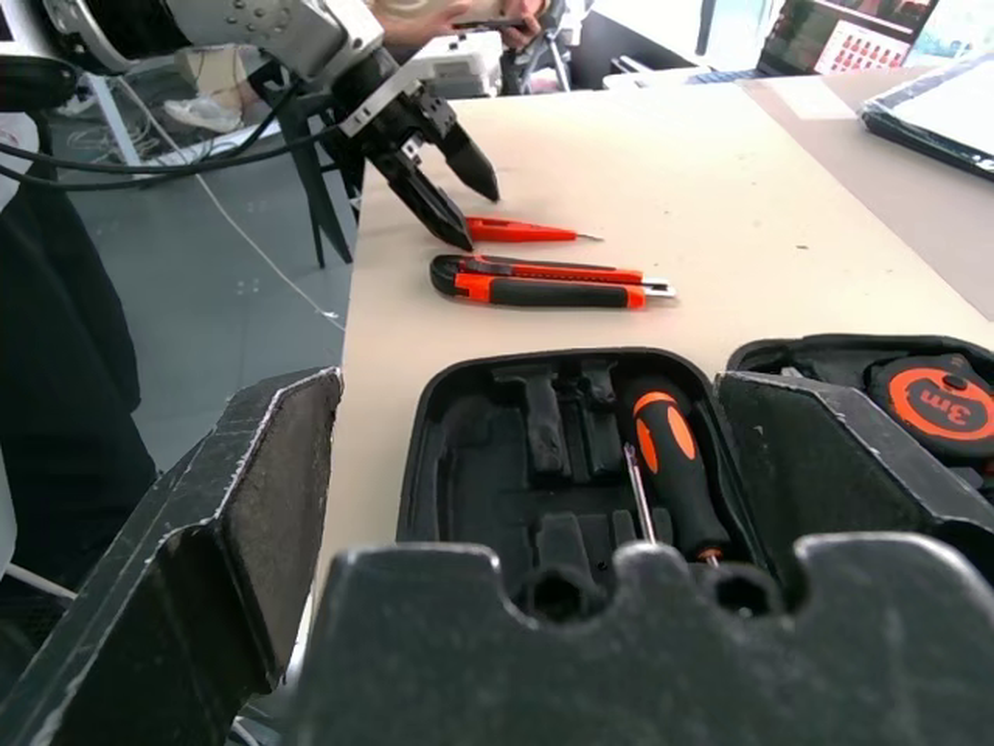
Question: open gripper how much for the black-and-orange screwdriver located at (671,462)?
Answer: 1 inch

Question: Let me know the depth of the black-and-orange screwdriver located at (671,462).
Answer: 10 inches

